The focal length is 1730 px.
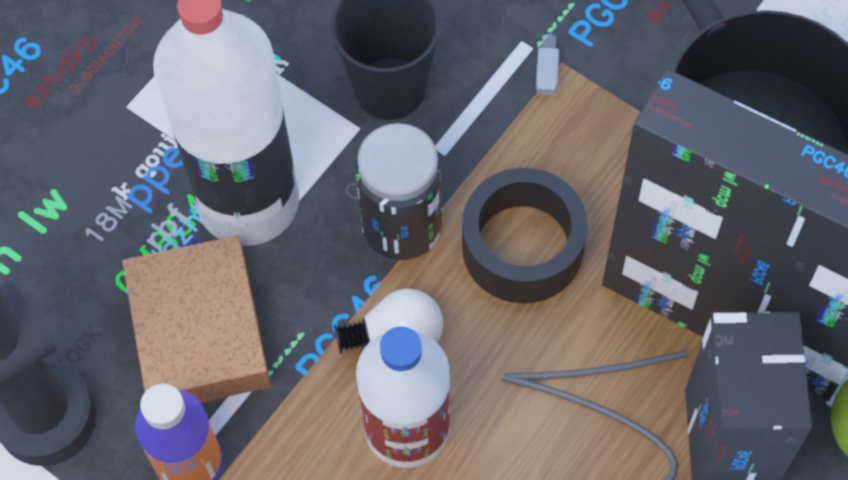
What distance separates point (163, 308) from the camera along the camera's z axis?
140.4cm

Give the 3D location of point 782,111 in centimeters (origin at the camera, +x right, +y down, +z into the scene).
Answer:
(31.1, -11.2, 150.6)

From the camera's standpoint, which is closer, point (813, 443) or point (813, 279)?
point (813, 279)

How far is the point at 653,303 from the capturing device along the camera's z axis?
142.0cm

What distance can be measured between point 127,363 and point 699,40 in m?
0.54

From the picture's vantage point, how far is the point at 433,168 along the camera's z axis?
135.0cm

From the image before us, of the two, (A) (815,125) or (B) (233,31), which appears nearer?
(B) (233,31)

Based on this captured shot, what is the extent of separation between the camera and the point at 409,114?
1.52m

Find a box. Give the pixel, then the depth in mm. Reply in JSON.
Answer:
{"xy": [748, 397], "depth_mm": 1227}

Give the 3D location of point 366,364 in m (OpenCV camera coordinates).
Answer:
(-0.042, 0.091, 1.270)

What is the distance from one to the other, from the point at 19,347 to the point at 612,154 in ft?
1.79

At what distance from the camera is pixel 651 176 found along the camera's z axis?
1.24 metres

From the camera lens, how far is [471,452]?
54.64 inches

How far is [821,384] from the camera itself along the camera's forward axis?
4.525ft

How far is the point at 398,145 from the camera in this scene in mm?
1358

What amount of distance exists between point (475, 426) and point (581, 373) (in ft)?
0.32

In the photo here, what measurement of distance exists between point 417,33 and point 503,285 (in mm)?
239

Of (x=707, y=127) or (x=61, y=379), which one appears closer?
(x=707, y=127)
